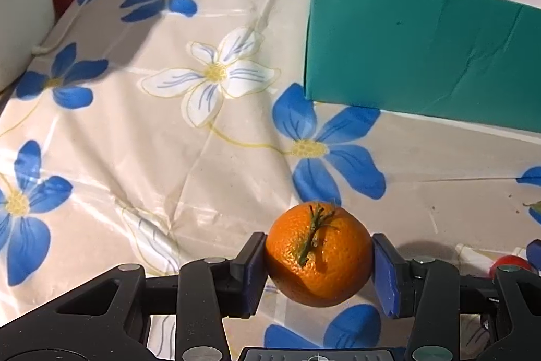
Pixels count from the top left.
estimated width of the dimpled orange (inches):
1.4
